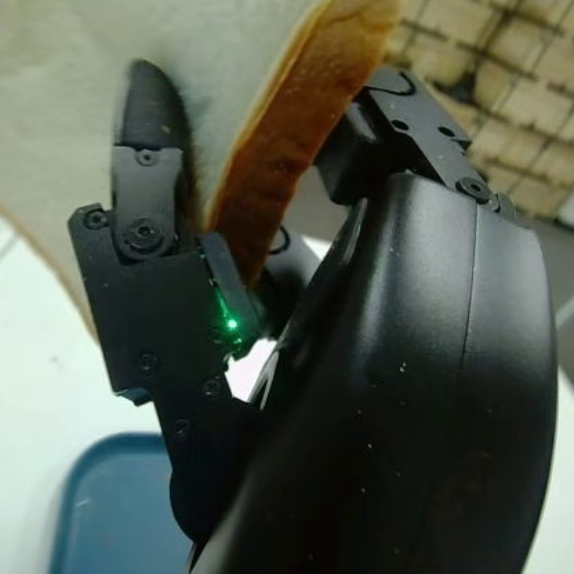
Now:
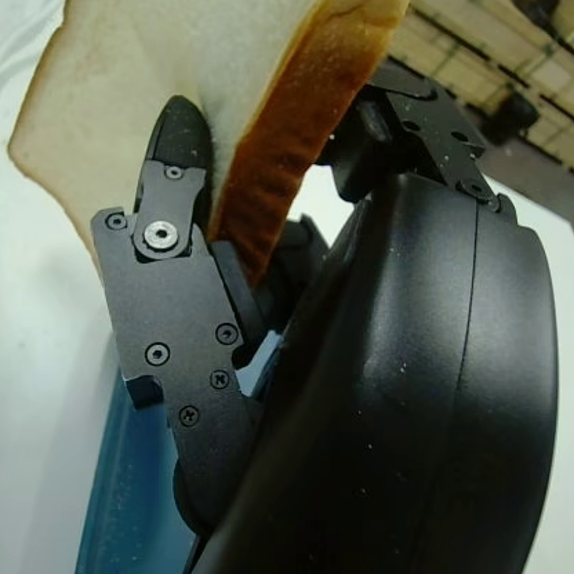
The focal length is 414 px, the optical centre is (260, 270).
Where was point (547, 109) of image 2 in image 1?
[495, 169]
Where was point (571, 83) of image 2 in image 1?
[509, 144]
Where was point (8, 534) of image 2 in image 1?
out of view
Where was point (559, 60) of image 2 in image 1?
[491, 128]
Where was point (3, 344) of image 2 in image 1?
out of view
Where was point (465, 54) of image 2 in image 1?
hidden
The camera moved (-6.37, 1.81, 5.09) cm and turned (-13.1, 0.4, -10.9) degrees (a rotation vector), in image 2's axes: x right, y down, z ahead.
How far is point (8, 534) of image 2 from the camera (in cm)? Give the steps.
Match in image 1: out of view, so can't triangulate
Estimated depth ≈ 14.8 cm
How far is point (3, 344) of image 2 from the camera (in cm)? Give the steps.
Match in image 1: out of view, so can't triangulate
Estimated depth ≈ 18.0 cm
